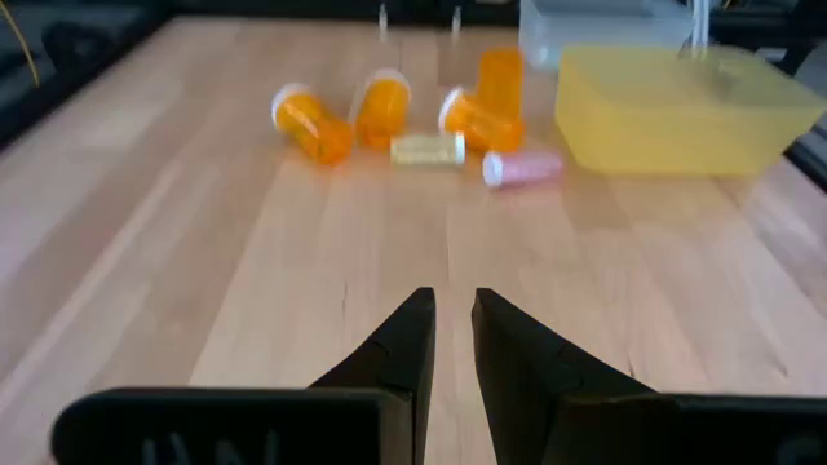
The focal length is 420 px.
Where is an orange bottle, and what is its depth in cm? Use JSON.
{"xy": [317, 129], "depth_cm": 35.0}
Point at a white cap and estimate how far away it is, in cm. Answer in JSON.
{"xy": [492, 162], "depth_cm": 33.9}
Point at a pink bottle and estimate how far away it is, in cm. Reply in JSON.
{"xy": [526, 167], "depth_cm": 34.3}
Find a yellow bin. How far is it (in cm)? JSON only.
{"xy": [667, 111], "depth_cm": 31.8}
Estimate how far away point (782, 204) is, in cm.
34.4
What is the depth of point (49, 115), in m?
0.407
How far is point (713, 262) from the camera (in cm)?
29.5
